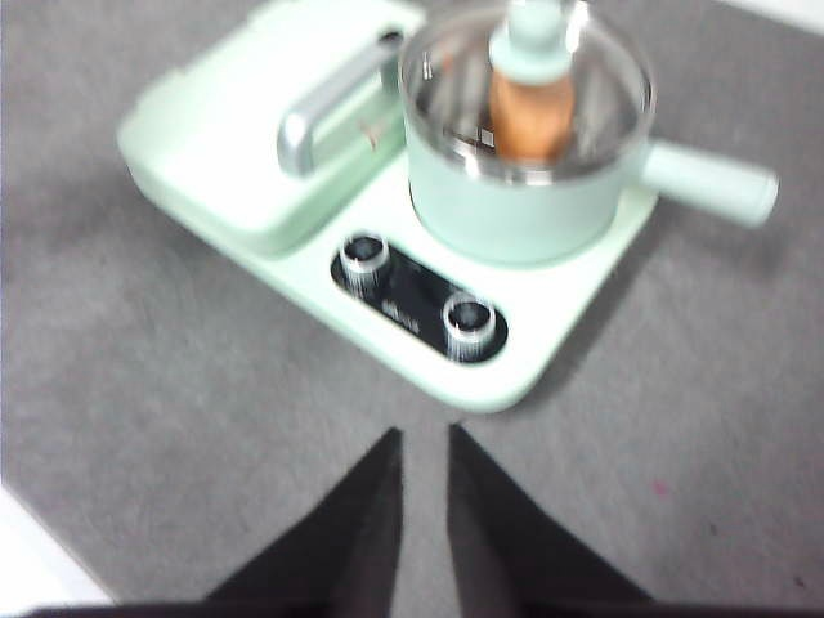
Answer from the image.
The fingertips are twenty-six centimetres off the work surface.
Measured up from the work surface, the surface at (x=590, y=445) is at zero centimetres.
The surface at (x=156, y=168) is eight centimetres above the work surface.
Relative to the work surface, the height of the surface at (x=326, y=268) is six centimetres.
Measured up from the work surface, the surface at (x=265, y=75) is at nine centimetres.
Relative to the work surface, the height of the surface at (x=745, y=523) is zero centimetres.
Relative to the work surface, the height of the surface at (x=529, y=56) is seventeen centimetres.
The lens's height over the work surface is thirty-eight centimetres.
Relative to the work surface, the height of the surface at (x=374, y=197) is six centimetres.
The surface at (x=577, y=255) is six centimetres above the work surface.
